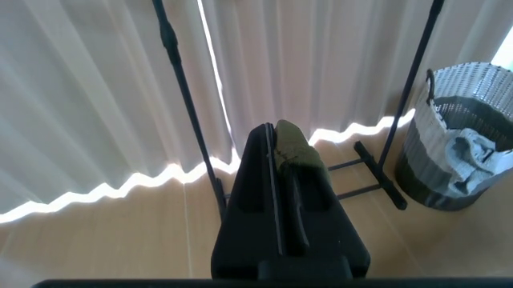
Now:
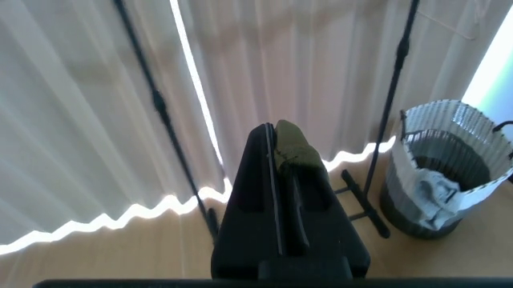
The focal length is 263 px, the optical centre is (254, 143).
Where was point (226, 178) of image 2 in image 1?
[234, 148]
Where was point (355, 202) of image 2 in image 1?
[369, 175]
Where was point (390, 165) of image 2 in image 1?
[411, 132]
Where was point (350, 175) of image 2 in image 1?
[364, 147]
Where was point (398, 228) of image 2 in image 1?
[415, 199]
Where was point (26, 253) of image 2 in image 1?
[21, 223]
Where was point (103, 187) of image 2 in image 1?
[103, 154]
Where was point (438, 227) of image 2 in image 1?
[469, 191]
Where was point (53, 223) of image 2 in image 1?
[50, 194]
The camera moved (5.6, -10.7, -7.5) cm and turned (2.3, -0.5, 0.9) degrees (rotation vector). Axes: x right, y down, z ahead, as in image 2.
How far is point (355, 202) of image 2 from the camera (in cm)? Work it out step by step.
Same point in image 1: (369, 175)
Lens distortion: small
Corrected for the turn = (369, 175) rotated by (-2.3, 0.5, -0.9) degrees = (373, 184)
Disparity in x = 373 − 355 = 18 px
Pixels from centre = 373 − 254 = 119 px
Depth = (focal length × move right − pixels from centre × move ahead) / disparity = (263 × 5.6 − 119 × (-7.5)) / 18 = (1472.8 − (-892.5)) / 18 = 2365.3 / 18 = 131.4 cm
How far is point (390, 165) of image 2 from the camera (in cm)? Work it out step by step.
Same point in image 1: (411, 132)
Lens distortion: small
Corrected for the turn = (411, 132) rotated by (-2.3, 0.5, -0.9) degrees = (414, 140)
Disparity in y = 140 − 165 = -25 px
Pixels from centre = 140 − 143 = -3 px
Depth = (focal length × move down − pixels from centre × move ahead) / disparity = (263 × (-10.7) − (-3) × (-7.5)) / (-25) = (-2814.1 − 22.5) / (-25) = -2836.6 / (-25) = 113.5 cm
